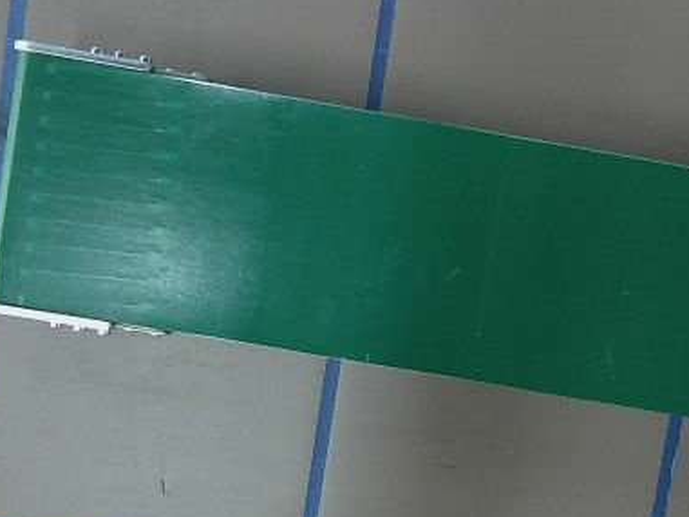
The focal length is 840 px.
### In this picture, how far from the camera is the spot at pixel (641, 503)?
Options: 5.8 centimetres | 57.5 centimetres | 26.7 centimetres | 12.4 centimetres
57.5 centimetres

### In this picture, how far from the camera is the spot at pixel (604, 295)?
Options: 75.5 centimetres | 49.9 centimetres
49.9 centimetres

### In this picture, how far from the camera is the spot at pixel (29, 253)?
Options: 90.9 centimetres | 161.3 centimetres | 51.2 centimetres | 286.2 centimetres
51.2 centimetres

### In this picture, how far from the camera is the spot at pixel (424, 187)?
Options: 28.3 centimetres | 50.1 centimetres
50.1 centimetres

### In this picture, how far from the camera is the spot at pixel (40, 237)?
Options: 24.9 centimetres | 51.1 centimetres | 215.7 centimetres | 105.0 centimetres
51.1 centimetres

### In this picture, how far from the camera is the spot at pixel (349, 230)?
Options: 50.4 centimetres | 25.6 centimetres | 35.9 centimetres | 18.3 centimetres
50.4 centimetres

